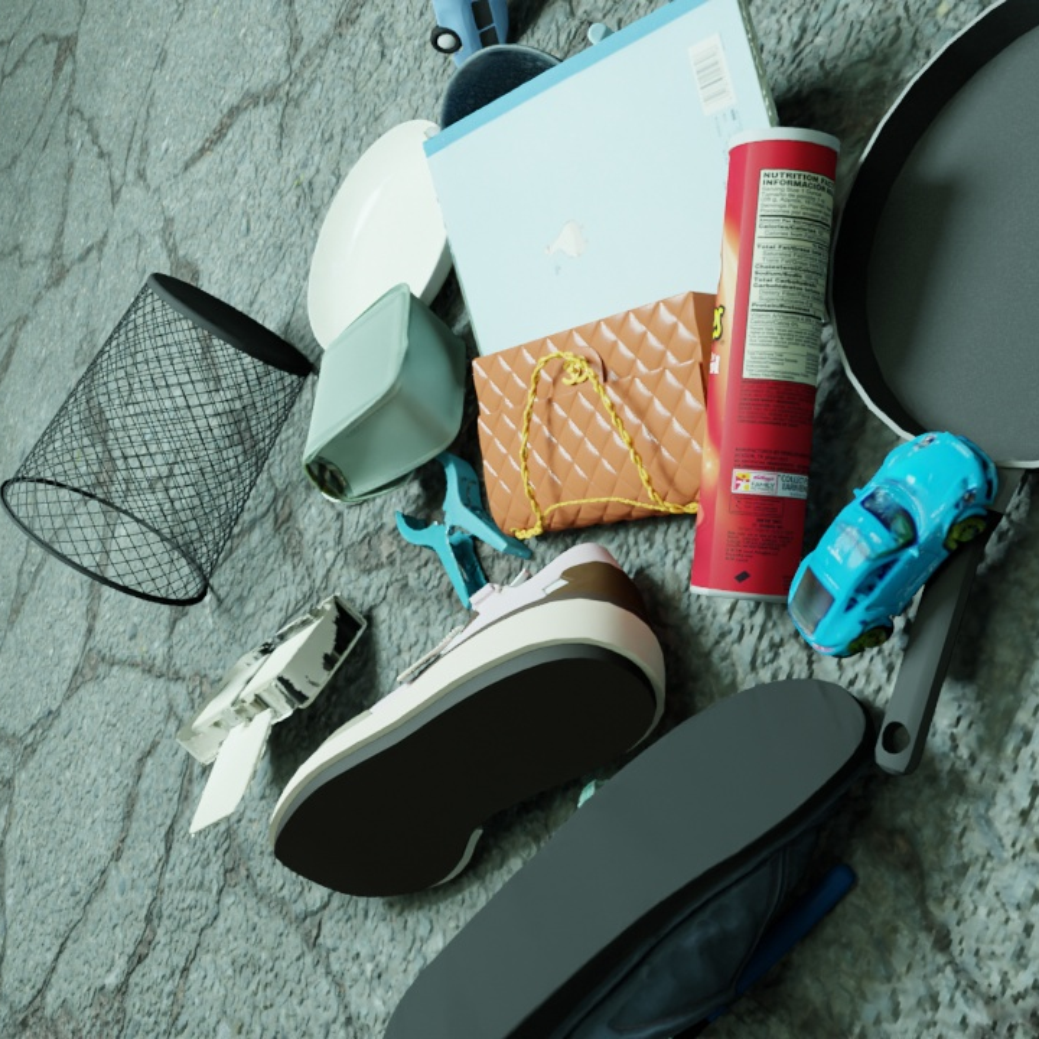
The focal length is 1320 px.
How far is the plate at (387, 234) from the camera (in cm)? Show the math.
Opposite edges: (431, 121), (325, 349)
Actual size ≈ 18.6 cm
Size in the image = √((431 − 325)² + (349 − 121)²) = 251 px
Depth = focal length × actual size ÷ size in the image = 1320 × 18.6 ÷ 251 = 97.8 cm
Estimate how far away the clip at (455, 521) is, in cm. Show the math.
Opposite edges: (440, 454), (527, 560)
Actual size ≈ 8.7 cm
Size in the image = √((527 − 440)² + (560 − 454)²) = 137 px
Depth = focal length × actual size ÷ size in the image = 1320 × 8.7 ÷ 137 = 83.8 cm
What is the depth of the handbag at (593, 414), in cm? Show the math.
Opposite edges: (711, 295), (500, 527)
Actual size ≈ 17.2 cm
Size in the image = √((711 − 500)² + (527 − 295)²) = 314 px
Depth = focal length × actual size ÷ size in the image = 1320 × 17.2 ÷ 314 = 72.3 cm
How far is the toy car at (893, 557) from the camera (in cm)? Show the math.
Opposite edges: (977, 446), (802, 639)
Actual size ≈ 10.7 cm
Size in the image = √((977 − 802)² + (639 − 446)²) = 261 px
Depth = focal length × actual size ÷ size in the image = 1320 × 10.7 ÷ 261 = 54.1 cm
